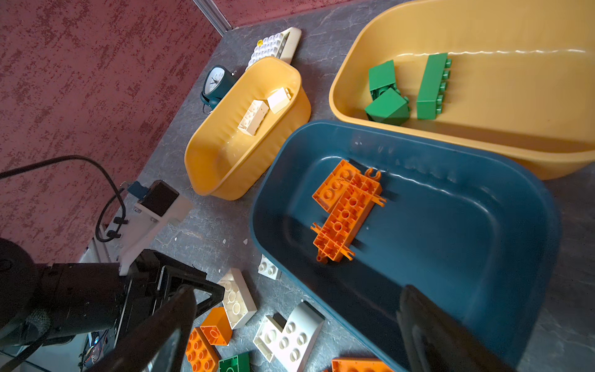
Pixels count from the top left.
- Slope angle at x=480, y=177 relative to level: 82°
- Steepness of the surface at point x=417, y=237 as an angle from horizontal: 2°
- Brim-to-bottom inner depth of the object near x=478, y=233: 2.5 inches
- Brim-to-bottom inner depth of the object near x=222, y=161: 2.4 inches
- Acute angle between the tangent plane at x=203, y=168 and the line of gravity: 15°
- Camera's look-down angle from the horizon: 53°
